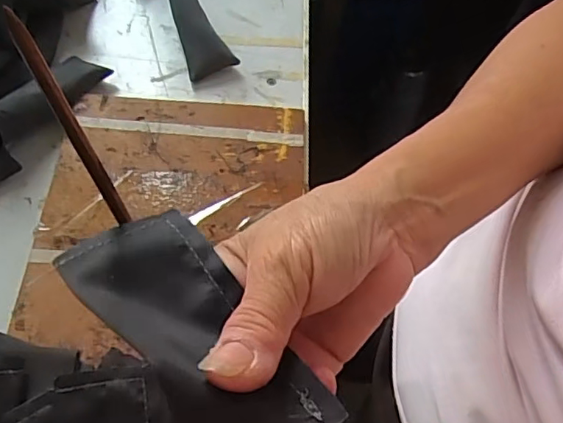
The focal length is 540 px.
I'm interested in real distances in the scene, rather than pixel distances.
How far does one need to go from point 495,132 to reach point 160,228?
0.16m

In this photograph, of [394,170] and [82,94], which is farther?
[82,94]

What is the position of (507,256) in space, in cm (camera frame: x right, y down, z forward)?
(12.0, 2.3, 29.2)

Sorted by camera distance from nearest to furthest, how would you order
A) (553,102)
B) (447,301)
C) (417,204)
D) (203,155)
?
1. (417,204)
2. (553,102)
3. (447,301)
4. (203,155)

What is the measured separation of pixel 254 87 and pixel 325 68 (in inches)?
16.63

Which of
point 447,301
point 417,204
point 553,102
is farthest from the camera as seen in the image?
point 447,301

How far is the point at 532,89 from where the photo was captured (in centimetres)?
26.9

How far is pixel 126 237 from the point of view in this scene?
0.23m

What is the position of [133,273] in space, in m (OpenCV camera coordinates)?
(-0.056, 0.023, 0.209)

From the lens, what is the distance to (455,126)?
258 mm

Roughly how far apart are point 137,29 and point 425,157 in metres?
0.32

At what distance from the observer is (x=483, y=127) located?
0.26 meters

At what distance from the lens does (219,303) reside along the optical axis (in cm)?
21.1

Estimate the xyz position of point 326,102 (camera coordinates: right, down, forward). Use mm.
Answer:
(73, -180, 876)

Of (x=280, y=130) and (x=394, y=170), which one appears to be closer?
(x=394, y=170)

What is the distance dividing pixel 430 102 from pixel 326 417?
0.81 metres

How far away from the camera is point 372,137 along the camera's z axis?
2.999ft

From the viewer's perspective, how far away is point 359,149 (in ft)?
3.01

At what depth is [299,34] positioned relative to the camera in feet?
1.55

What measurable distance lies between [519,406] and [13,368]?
0.869 feet

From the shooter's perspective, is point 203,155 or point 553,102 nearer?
point 553,102

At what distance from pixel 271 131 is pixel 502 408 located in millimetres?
237

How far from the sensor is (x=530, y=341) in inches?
10.28
